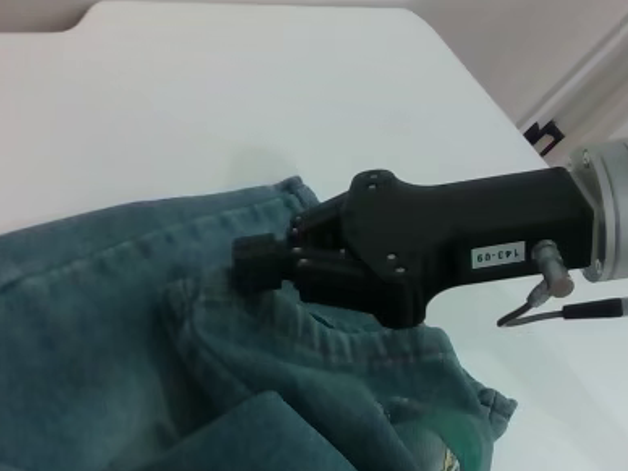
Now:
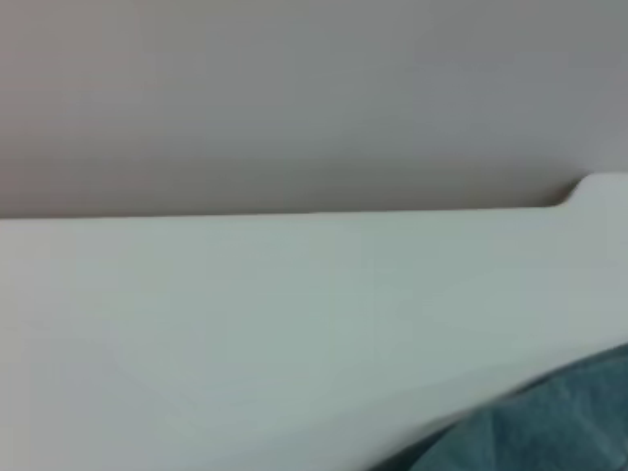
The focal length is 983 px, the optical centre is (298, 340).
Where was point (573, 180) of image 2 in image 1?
[85, 5]
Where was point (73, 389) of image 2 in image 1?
out of view
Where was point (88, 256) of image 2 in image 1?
out of view
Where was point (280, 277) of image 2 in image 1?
out of view
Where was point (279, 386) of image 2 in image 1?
out of view
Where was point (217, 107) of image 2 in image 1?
out of view
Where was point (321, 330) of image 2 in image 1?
out of view
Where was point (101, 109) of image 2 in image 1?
out of view
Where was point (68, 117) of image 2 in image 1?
out of view
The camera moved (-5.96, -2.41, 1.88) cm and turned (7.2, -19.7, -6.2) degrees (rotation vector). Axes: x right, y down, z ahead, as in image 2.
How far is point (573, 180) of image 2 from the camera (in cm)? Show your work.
Same point in image 1: (85, 5)
Lens distortion: small
With the camera's turn undone = (85, 5) rotated by (-7.2, 19.7, 6.2) degrees = (457, 139)
Shift in x = 457 − 573 = -116 px
Pixels from centre = 457 − 298 = 159 px
Depth = (focal length × move right − pixels from centre × move ahead) ÷ shift = (983 × (-5.96) − 159 × 1.88) ÷ (-116) = (-5858.68 − 298.92) ÷ (-116) = -6157.6 ÷ (-116) = 53.1 cm
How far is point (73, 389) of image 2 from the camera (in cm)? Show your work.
Same point in image 1: out of view, so can't triangulate
Depth ≈ 30.7 cm
